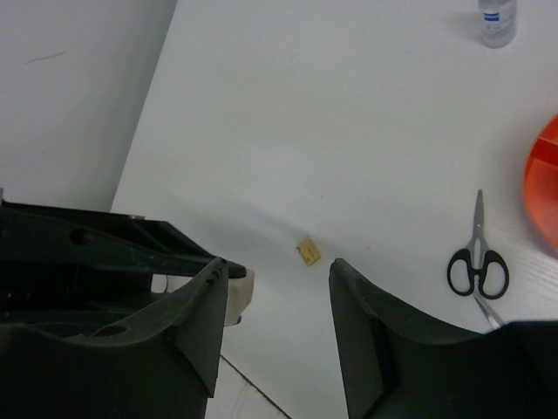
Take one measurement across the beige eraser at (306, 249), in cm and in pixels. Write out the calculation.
Actual size ~ 3.4 cm
Edge pixels: (302, 241), (314, 262)
Size in the image = sqrt((314 - 302)**2 + (262 - 241)**2) = 24 px
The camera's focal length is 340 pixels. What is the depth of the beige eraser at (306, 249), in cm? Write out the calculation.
Distance from the camera = focal length * actual size / size in the image = 340 * 3.4 / 24 = 48.2 cm
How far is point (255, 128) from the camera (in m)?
0.56
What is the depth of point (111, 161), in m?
0.83
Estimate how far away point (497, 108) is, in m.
0.37
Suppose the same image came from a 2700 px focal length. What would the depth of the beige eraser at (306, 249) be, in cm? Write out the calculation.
Distance from the camera = focal length * actual size / size in the image = 2700 * 3.4 / 24 = 382.5 cm
